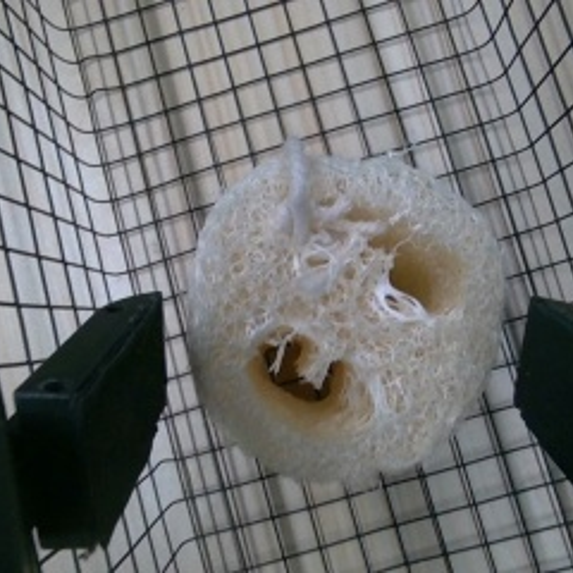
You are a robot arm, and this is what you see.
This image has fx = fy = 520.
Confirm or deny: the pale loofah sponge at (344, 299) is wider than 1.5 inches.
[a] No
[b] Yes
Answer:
b
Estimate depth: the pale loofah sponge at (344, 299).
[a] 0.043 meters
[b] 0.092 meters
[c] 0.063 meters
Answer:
b
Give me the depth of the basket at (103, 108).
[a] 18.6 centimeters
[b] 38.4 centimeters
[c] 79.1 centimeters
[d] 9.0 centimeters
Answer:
a
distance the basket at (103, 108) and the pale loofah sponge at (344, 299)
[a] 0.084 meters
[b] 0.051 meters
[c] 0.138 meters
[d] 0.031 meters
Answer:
c
